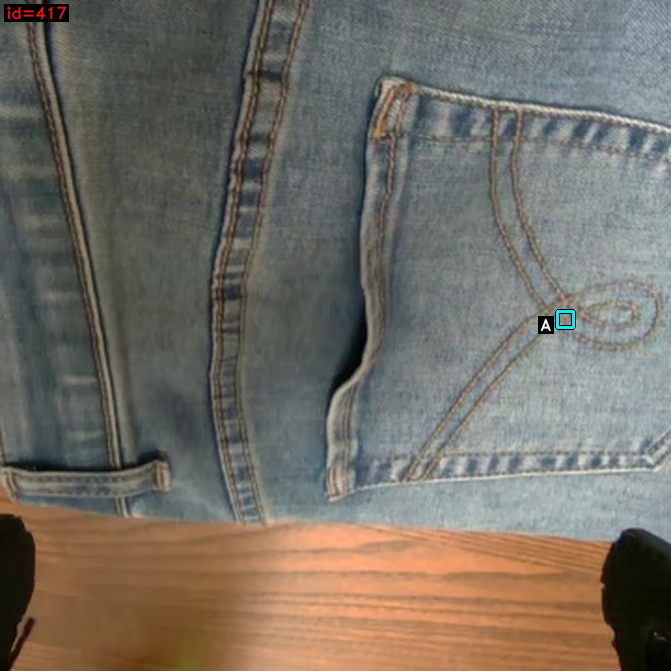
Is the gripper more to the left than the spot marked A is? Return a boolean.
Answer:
True
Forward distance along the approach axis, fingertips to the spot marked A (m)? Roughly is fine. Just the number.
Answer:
0.12
